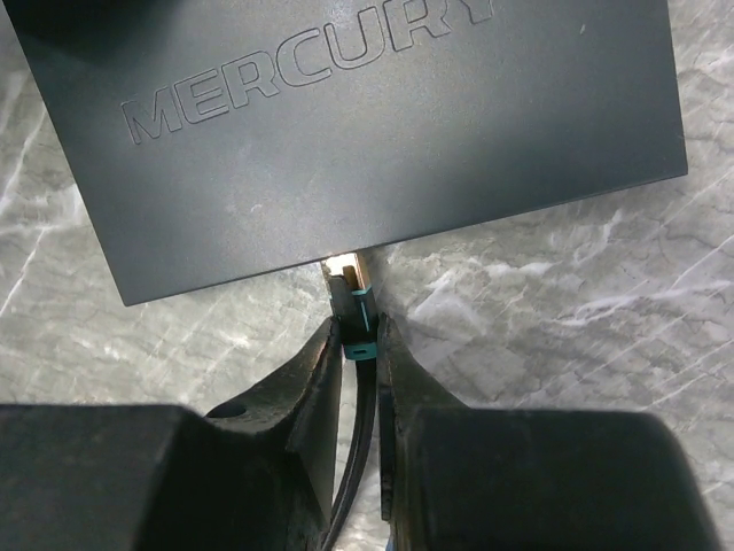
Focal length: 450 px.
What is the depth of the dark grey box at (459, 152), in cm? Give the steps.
Physical span ≈ 16.4 cm
Opposite edges: (65, 152), (684, 152)
Span in the image = 684 - 65 = 619 px
Depth = focal length * physical span / span in the image = 450 * 16.4 / 619 = 11.9 cm
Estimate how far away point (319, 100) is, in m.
0.113
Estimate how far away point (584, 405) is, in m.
0.144
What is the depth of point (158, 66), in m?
0.118
